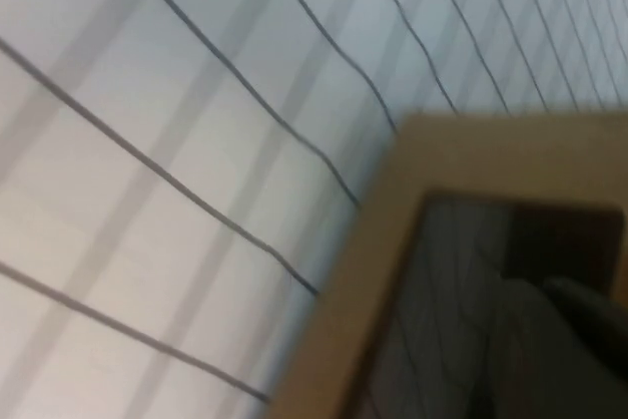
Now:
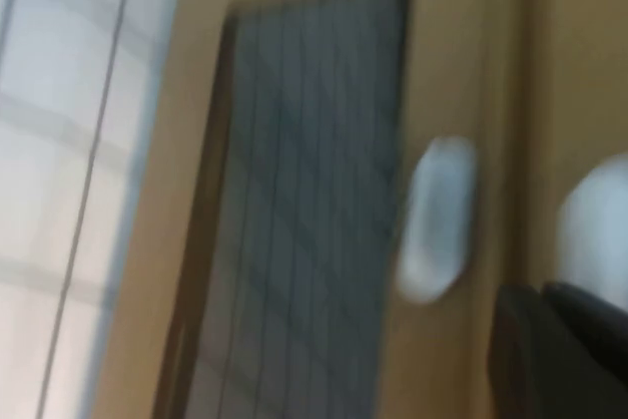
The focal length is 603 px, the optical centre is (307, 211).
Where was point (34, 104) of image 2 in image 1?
[260, 197]
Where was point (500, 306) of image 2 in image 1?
on the gripper
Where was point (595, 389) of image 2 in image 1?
on the gripper
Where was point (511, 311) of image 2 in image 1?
on the gripper
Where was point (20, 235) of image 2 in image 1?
[221, 315]
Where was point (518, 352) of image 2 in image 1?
on the gripper
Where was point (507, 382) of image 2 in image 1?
on the gripper
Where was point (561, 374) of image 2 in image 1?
on the gripper
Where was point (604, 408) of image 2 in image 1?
on the gripper
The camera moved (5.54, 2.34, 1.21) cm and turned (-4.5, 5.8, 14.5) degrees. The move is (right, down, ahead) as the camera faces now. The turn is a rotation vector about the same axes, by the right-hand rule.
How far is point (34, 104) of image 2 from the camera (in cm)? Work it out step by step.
Same point in image 1: (260, 197)
Lens distortion: small
Without the rotation = (260, 197) rotated by (4.5, -5.8, -14.5) degrees = (190, 170)
Parallax in x = 190 - 34 = 156 px
Pixels from centre = 190 - 307 = -117 px
Depth = (focal length * move right - pixels from centre * move ahead) / parallax = (603 * 5.54 - (-117) * 1.21) / 156 = (3340.62 - (-141.57)) / 156 = 3482.19 / 156 = 22.3 cm
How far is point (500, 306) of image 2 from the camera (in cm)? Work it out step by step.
Same point in image 1: it moves with the camera, so can't triangulate
Estimated depth: about 11.1 cm
